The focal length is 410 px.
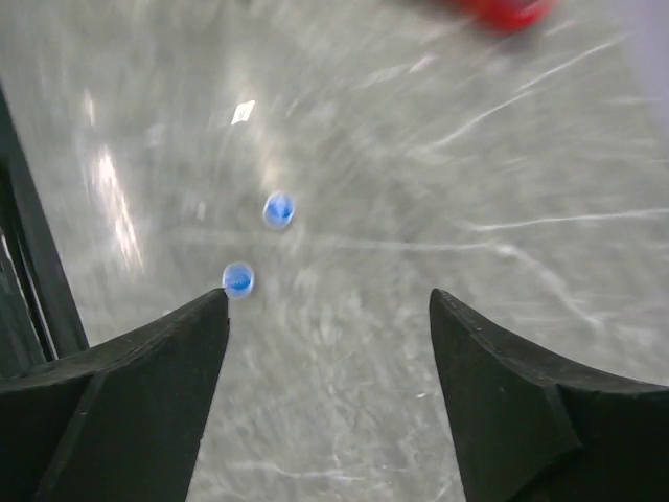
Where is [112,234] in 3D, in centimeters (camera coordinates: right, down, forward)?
(-21.7, -1.3, 38.6)

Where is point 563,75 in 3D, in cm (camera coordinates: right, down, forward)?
(27.4, -21.3, 50.2)

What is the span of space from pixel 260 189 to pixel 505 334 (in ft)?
1.146

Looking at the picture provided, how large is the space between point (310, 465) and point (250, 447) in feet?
0.202

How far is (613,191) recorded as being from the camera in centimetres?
49.7

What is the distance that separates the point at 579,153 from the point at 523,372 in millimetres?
509

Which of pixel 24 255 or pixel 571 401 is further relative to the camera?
pixel 24 255

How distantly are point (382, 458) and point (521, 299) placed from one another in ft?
0.744

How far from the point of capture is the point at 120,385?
78 millimetres

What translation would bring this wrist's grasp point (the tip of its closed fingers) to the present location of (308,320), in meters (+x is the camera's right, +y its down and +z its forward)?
(-0.028, 0.053, 0.262)

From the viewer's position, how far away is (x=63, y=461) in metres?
0.065

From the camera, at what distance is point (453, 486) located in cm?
42.0

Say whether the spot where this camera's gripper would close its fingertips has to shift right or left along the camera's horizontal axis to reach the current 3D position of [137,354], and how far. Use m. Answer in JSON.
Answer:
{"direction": "left", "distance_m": 0.038}

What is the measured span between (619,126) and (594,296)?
0.718 ft

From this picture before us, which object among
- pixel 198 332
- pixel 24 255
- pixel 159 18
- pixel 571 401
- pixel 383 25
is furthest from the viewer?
pixel 383 25

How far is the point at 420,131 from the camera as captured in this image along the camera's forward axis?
457 mm

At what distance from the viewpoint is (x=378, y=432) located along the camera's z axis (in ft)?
1.350

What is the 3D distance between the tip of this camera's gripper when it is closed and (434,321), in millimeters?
38

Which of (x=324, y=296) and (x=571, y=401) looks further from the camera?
(x=324, y=296)

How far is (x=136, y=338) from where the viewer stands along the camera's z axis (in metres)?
0.098

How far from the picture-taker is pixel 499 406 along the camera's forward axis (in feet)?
0.265

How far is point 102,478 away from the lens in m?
0.076

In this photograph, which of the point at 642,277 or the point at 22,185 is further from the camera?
the point at 642,277

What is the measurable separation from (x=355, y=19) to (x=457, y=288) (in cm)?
31.9

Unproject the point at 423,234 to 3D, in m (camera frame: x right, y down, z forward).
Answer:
(0.088, -0.015, 0.444)

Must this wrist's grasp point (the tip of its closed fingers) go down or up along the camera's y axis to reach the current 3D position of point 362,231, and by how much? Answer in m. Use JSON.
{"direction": "up", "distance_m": 0.036}

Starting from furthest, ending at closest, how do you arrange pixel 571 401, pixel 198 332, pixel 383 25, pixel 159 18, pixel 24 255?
pixel 383 25 > pixel 159 18 > pixel 24 255 > pixel 198 332 > pixel 571 401
